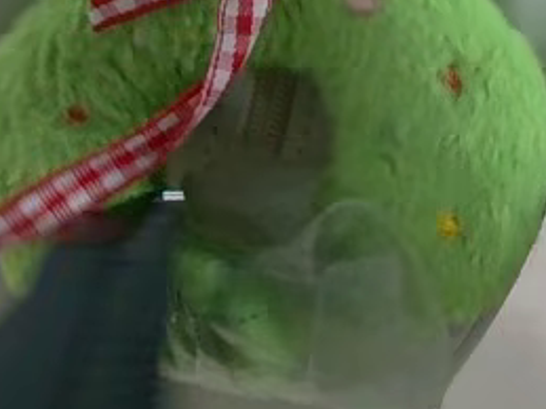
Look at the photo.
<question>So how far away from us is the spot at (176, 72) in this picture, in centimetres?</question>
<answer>It's about 9.5 centimetres away.</answer>
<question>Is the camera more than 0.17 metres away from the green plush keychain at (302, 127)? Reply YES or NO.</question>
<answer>NO</answer>
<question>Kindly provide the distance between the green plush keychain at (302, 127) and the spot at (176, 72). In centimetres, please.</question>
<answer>roughly 1.6 centimetres</answer>
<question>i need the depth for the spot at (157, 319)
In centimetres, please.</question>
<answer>Looks like 9.6 centimetres.</answer>
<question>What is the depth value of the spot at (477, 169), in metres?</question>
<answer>Looks like 0.089 metres.</answer>
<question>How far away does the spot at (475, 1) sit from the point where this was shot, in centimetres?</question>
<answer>9.1 centimetres or so.</answer>
